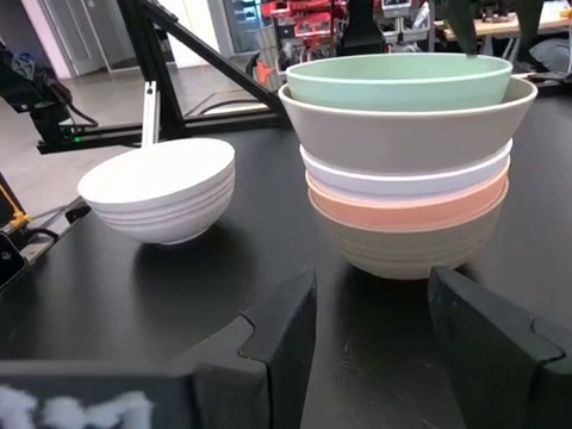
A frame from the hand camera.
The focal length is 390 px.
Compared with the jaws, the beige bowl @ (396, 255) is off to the right.
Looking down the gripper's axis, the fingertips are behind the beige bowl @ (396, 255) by 5 inches.
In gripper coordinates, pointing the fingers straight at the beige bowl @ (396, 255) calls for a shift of 1 inch to the right and 2 inches down.
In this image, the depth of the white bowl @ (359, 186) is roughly 9 inches.
